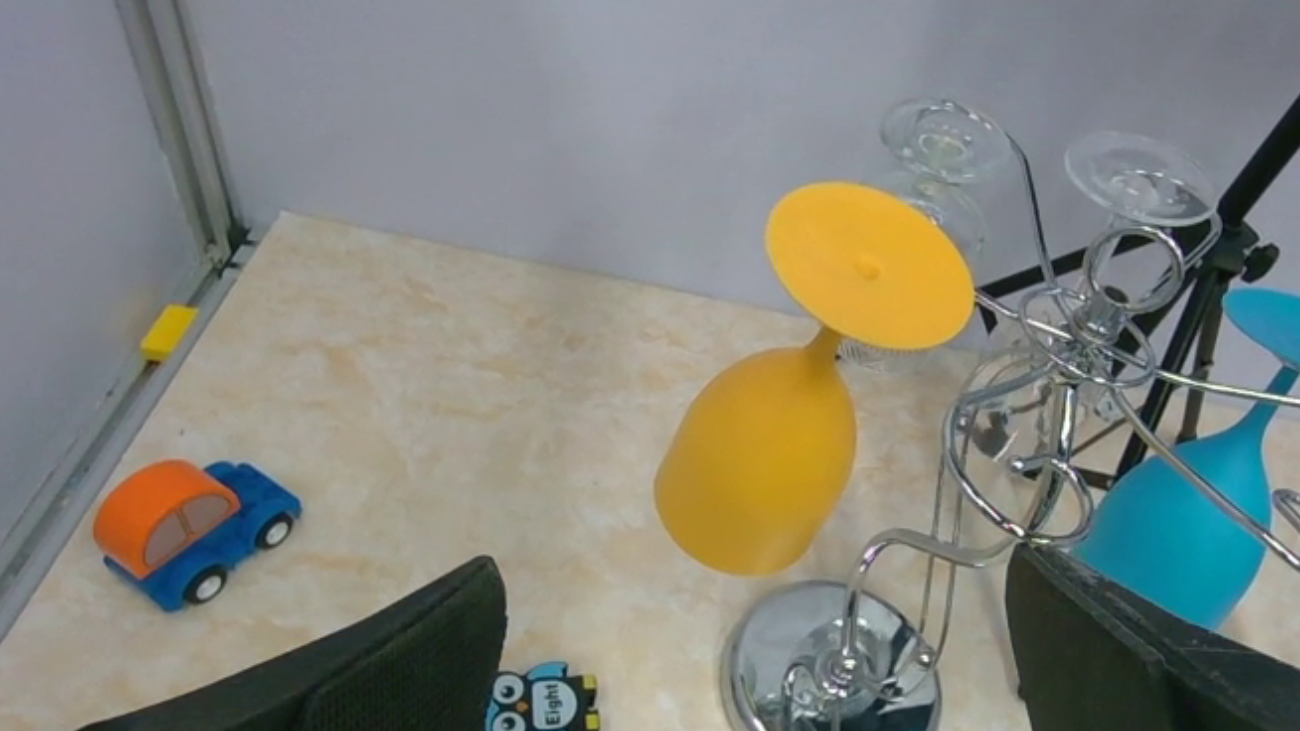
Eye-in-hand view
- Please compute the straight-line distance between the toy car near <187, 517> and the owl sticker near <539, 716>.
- Approximately 22.3 cm.
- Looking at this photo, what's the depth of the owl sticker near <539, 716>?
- Depth: 49.0 cm.
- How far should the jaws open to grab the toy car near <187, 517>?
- The toy car near <187, 517>: about 9.4 cm.
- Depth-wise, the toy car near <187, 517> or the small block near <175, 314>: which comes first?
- That's the toy car.
